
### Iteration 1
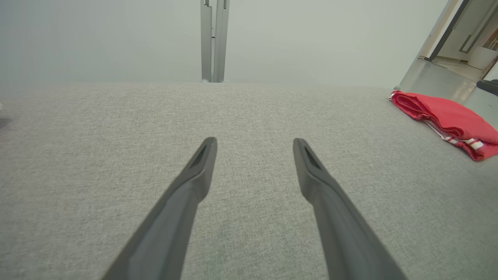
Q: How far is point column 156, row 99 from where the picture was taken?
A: Around 11.1 inches.
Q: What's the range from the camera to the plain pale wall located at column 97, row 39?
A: Around 20.4 inches.

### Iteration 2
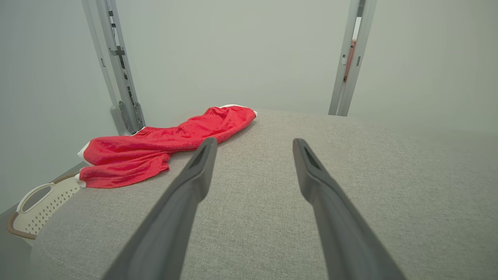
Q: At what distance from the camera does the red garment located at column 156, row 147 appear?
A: Around 12.9 inches.
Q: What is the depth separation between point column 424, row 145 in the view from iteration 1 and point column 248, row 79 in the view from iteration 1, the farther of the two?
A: Around 16.5 inches.
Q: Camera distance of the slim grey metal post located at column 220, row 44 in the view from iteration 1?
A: Around 24.3 inches.
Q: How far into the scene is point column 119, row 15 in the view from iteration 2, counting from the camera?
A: Around 33.0 inches.
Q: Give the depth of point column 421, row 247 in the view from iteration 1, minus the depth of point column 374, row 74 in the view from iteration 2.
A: -22.6 inches.
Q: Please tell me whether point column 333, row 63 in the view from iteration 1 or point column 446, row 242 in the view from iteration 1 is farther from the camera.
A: Point column 333, row 63 in the view from iteration 1.
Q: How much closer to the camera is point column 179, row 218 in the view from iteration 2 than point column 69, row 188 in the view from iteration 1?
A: 3.4 inches.
